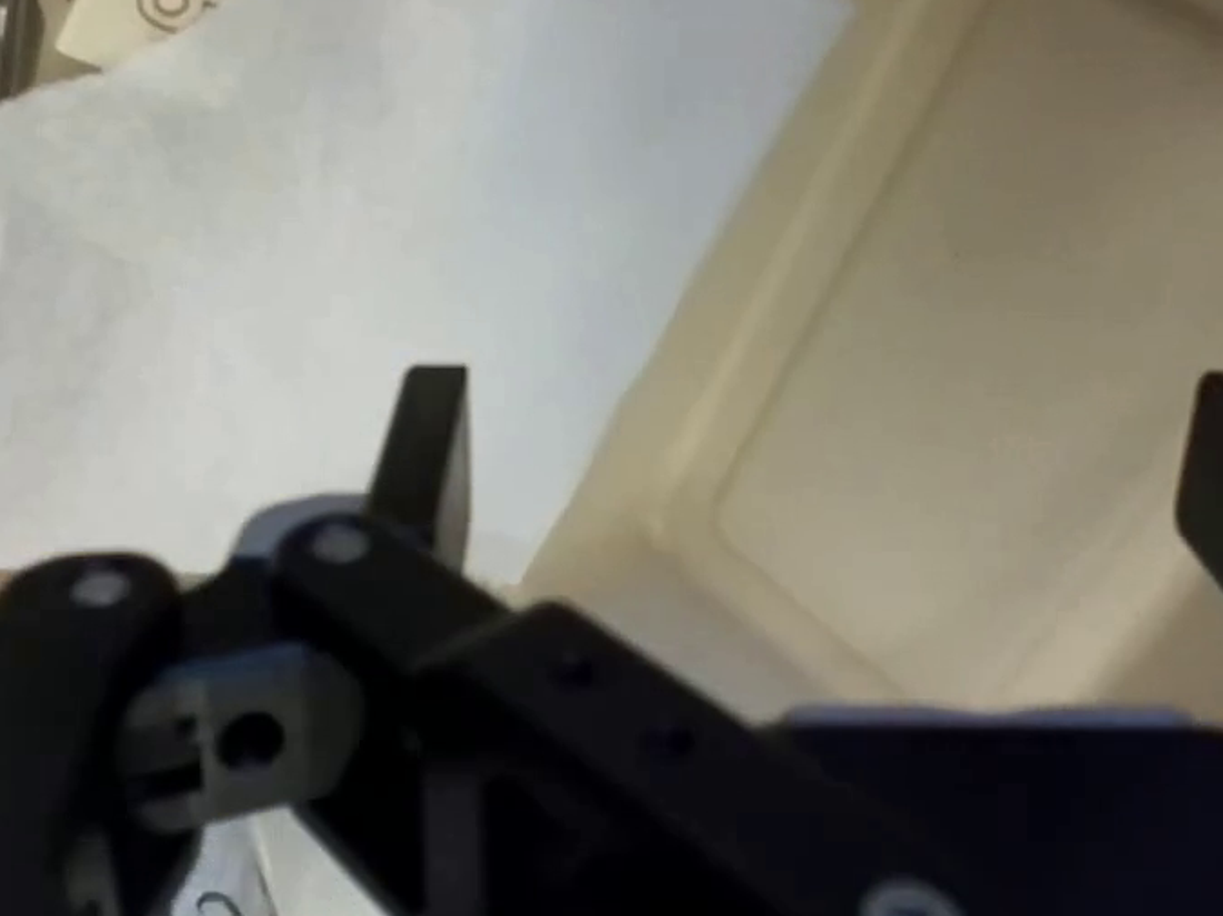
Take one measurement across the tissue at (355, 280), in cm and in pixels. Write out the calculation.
Real size: about 12.5 cm
Endpoints: (32, 93), (608, 426)
Size in the image = sqrt((608 - 32)^2 + (426 - 93)^2) = 665 px
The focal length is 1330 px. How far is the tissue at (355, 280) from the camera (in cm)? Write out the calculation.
Distance from the camera = focal length * real size / size in the image = 1330 * 12.5 / 665 = 25.0 cm
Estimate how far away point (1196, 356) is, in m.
0.251
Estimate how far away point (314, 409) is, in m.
0.276
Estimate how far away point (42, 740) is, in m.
0.090
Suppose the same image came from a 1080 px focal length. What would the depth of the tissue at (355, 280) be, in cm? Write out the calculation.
Distance from the camera = focal length * real size / size in the image = 1080 * 12.5 / 665 = 20.3 cm
